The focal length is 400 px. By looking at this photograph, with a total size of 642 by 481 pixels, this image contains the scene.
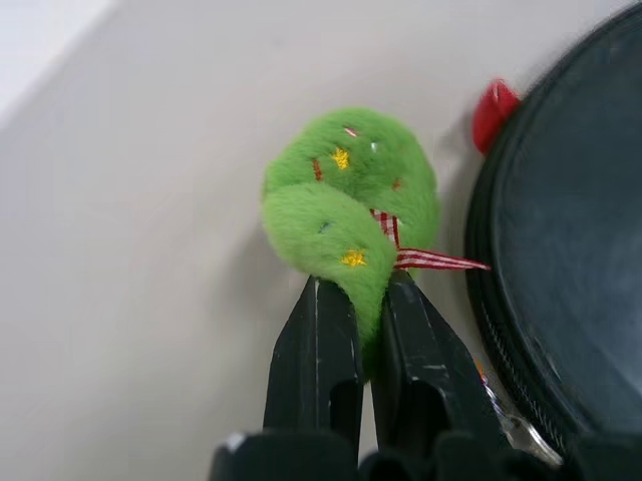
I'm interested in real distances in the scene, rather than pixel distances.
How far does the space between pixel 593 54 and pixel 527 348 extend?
0.344 ft

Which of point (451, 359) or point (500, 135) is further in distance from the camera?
point (500, 135)

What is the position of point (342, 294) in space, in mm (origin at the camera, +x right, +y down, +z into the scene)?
(4, 10, 78)

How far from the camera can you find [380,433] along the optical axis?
0.248ft

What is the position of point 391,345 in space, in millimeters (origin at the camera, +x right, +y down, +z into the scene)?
(12, 18, 69)

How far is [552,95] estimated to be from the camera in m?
0.135

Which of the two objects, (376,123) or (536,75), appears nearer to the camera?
(376,123)

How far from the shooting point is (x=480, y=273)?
0.123 m

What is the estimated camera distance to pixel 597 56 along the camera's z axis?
0.440 ft

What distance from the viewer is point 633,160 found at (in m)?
0.119

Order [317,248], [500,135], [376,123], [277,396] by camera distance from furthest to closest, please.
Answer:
[500,135] > [376,123] > [317,248] > [277,396]

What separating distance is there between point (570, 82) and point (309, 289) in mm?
122

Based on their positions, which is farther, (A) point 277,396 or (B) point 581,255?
(B) point 581,255

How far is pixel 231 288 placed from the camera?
16.1 cm

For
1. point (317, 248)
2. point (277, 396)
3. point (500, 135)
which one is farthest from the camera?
point (500, 135)

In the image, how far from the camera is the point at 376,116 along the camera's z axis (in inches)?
4.28

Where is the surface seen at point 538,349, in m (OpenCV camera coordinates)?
(0.062, 0.030, 0.111)

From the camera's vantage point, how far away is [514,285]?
0.119 metres

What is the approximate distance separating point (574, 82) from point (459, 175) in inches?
1.90

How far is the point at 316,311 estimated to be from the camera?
0.242ft

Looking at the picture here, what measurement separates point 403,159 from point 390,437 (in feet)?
0.237

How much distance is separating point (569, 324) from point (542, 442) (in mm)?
33

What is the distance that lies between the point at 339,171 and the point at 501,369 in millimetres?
74
